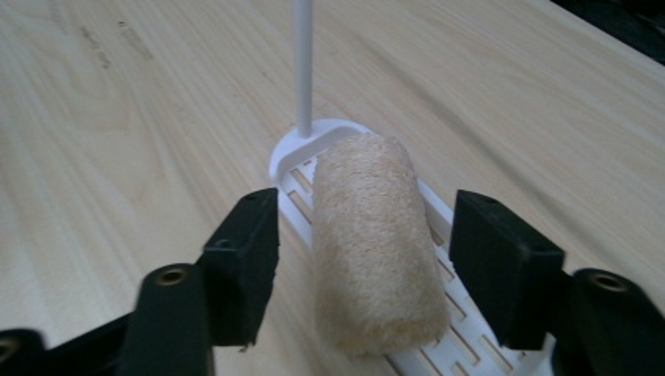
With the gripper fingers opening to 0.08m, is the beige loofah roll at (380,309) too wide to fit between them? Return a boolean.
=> false
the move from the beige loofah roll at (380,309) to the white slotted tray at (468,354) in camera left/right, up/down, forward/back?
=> right by 0.044m / down by 0.033m / forward by 0.037m
